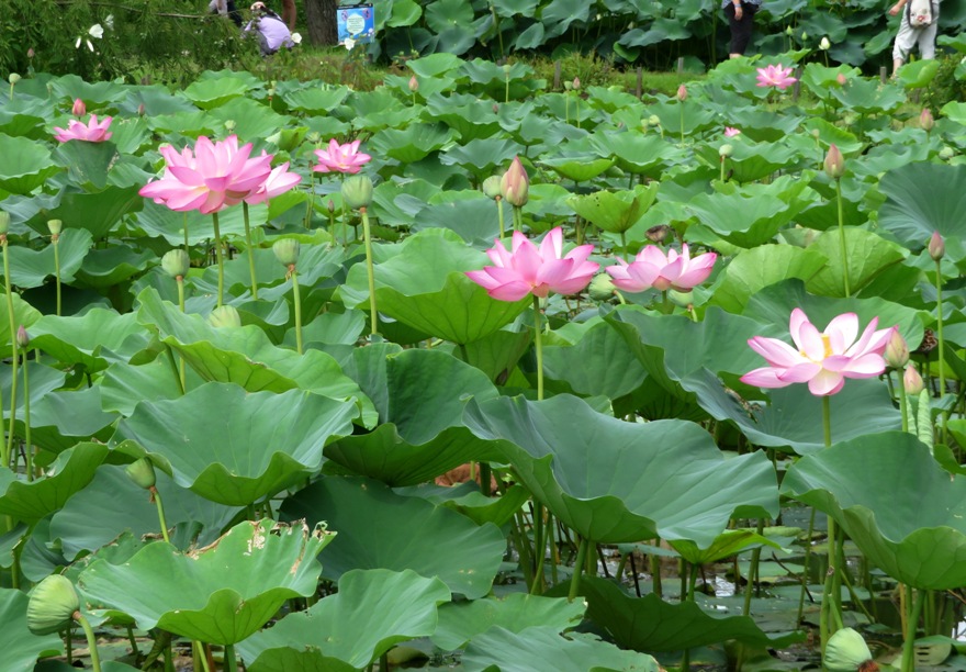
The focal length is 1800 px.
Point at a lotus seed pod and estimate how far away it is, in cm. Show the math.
Position in the image: (52, 605)
Edges: (35, 634), (66, 577)
Apparent size = sqrt((66 - 35)^2 + (634 - 577)^2) = 65 px
True size: about 8.7 cm
Depth = focal length * true size / apparent size = 1800 * 8.7 / 65 = 240.9 cm
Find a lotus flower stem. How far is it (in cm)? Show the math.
Position in the image: (370, 271)
Edges: (364, 208), (374, 335)
Apparent size = sqrt((374 - 364)^2 + (335 - 208)^2) = 127 px
True size: about 23.5 cm
Depth = focal length * true size / apparent size = 1800 * 23.5 / 127 = 333.1 cm
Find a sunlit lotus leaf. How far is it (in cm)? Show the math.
Position in the image: (624, 470)
Edges: (468, 426), (775, 510)
Apparent size = sqrt((775 - 468)^2 + (510 - 426)^2) = 318 px
True size: about 48.9 cm
Depth = focal length * true size / apparent size = 1800 * 48.9 / 318 = 276.8 cm
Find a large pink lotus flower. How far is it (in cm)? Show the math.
Position in the image: (820, 355)
Edges: (741, 377), (888, 343)
Apparent size = sqrt((888 - 741)^2 + (377 - 343)^2) = 151 px
True size: about 23.3 cm
Depth = focal length * true size / apparent size = 1800 * 23.3 / 151 = 277.7 cm
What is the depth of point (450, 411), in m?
2.956
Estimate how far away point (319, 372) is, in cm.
298.5
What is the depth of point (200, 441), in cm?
279.8
